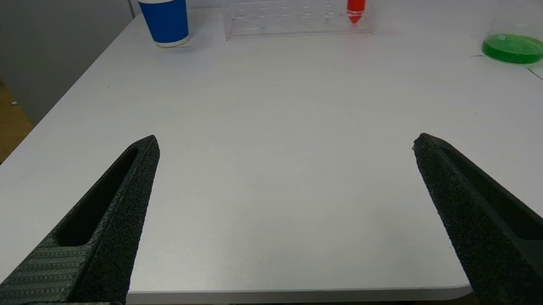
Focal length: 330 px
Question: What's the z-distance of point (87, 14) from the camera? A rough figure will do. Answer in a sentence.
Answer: From where the picture was taken, point (87, 14) is about 717 millimetres away.

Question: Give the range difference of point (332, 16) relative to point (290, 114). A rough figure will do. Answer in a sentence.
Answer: Point (332, 16) is farther from the camera than point (290, 114) by 165 millimetres.

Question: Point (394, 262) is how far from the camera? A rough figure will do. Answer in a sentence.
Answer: From the lens, point (394, 262) is about 234 millimetres away.

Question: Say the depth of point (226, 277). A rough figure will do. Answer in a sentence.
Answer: The range from the camera to point (226, 277) is 231 millimetres.

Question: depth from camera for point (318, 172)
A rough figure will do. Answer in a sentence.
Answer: The distance between the lens and point (318, 172) is 307 millimetres.

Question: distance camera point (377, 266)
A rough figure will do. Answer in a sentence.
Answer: Relative to the camera, point (377, 266) sits at a depth of 233 millimetres.

